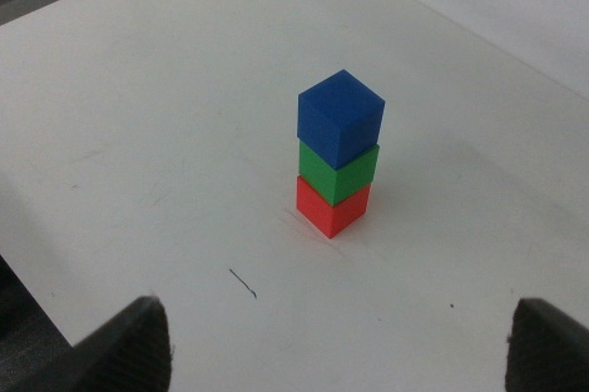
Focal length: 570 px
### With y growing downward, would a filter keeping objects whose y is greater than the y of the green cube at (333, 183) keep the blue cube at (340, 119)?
no

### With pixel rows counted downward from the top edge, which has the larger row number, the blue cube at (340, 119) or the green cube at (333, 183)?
the green cube

